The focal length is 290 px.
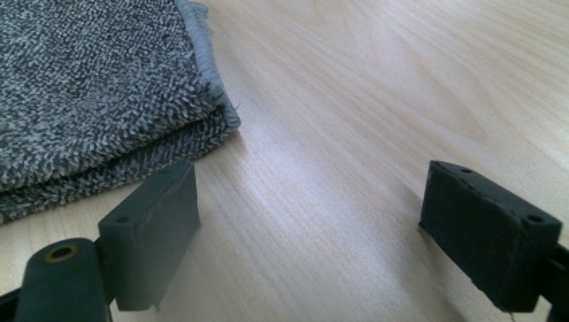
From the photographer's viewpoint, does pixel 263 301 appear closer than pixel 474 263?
No

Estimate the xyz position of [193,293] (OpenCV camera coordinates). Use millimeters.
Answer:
(-29, 42, 93)

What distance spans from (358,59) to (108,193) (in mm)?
125

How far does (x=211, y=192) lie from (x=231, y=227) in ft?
0.052

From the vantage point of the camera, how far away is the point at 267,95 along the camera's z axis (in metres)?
0.132

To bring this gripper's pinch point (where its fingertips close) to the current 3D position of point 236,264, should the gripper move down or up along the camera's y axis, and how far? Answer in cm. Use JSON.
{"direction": "down", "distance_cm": 2.8}

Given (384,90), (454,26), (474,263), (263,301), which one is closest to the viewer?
(474,263)

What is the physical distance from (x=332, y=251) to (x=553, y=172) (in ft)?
0.304

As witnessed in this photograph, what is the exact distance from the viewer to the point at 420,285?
0.305 feet

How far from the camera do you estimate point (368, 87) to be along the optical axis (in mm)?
133

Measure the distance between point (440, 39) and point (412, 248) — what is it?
11.1 cm

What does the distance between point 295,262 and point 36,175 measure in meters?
0.095

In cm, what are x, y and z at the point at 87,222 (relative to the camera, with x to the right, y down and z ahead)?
(-7.1, 2.2, 10.5)

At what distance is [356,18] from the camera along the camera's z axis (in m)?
0.158

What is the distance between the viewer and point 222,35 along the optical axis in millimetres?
152

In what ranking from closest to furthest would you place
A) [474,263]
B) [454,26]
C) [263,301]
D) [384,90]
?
1. [474,263]
2. [263,301]
3. [384,90]
4. [454,26]

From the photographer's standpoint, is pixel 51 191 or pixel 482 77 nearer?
pixel 51 191

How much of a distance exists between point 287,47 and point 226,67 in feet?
0.108

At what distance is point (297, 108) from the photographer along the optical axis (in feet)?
0.420

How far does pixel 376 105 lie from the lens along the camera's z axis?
0.128 m

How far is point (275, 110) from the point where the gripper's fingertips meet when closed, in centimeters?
3.4

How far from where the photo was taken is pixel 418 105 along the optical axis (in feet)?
0.421

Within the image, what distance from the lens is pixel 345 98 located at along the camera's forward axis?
0.130 metres

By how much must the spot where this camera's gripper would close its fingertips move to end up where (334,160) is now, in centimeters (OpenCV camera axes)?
(1.1, -0.7, 0.3)

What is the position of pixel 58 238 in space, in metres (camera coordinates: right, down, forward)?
(-0.080, 0.027, 0.102)

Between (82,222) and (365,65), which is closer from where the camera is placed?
(82,222)

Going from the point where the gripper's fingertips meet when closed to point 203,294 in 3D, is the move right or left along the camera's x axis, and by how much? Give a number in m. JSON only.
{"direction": "left", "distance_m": 0.035}
